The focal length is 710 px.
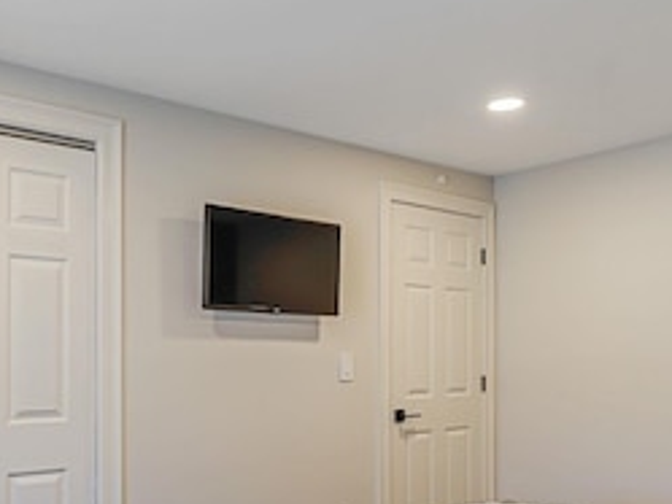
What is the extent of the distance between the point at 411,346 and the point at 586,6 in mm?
1990

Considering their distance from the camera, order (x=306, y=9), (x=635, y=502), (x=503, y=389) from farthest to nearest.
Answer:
(x=503, y=389) > (x=635, y=502) > (x=306, y=9)

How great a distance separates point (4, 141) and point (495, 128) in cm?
215

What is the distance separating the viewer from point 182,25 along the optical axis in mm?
2399

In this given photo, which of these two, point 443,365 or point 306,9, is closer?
point 306,9

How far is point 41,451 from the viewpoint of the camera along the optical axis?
253cm

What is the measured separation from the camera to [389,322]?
376cm

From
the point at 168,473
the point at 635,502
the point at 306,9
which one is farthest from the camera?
the point at 635,502

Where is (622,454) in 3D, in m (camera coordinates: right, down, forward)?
(1.45, 1.05, 3.60)

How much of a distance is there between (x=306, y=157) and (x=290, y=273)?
0.60m

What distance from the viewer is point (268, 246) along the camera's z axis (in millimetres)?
3208

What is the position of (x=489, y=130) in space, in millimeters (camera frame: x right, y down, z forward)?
(712, -539, 3549)

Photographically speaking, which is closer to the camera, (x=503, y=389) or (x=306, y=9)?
(x=306, y=9)

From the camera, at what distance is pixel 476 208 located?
4271 millimetres

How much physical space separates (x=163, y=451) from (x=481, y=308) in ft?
7.06

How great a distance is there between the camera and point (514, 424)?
4093mm

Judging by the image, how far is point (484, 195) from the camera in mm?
4355

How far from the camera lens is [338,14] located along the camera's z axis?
7.75 feet

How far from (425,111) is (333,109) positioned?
0.40m

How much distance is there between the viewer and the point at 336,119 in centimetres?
335

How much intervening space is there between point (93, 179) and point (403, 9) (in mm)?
1328

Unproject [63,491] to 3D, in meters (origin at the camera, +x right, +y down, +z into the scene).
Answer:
(-1.05, 0.93, 2.56)
